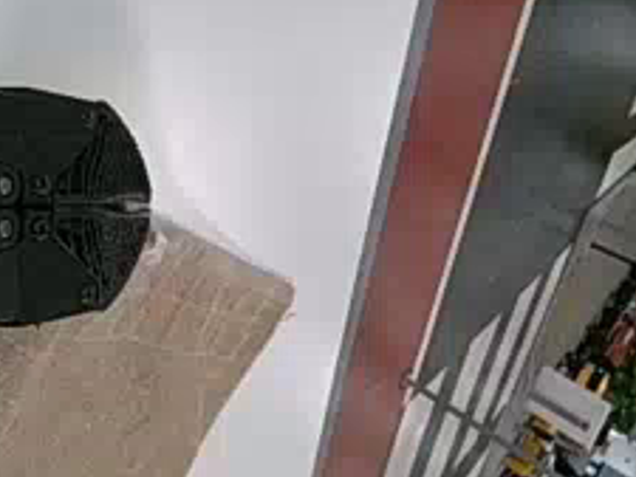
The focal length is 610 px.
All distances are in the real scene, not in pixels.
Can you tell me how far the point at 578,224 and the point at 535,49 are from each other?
371.0 centimetres

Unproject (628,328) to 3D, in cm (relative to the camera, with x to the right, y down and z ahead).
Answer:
(590.5, 172.0, 1135.6)

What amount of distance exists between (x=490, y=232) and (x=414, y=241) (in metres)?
1.180

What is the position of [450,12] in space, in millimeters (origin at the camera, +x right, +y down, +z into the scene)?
(496, -844, 2216)

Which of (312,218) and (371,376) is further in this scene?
(371,376)

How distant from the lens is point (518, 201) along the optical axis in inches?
161.15

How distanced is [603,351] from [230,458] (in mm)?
11275

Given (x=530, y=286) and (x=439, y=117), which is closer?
(x=439, y=117)

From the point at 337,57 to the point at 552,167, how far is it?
4423mm

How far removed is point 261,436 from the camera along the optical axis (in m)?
0.596

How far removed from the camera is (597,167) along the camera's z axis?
588.1 centimetres

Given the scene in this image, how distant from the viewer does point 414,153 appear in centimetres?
248.8

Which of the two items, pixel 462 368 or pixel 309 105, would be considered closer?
pixel 309 105

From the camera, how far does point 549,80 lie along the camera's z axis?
11.536ft

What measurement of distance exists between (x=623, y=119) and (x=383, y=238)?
4.415 m

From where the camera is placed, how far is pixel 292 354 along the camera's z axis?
0.569 metres

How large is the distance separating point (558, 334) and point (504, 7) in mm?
6522

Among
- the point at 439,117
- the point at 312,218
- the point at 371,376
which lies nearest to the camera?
the point at 312,218

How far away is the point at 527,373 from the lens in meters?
7.355

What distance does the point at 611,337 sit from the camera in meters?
10.989

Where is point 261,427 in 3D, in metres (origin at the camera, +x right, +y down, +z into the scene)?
(-0.052, 0.177, 0.588)

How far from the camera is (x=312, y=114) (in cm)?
43.2

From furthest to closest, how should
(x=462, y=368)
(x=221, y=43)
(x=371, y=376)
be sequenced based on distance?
(x=462, y=368)
(x=371, y=376)
(x=221, y=43)
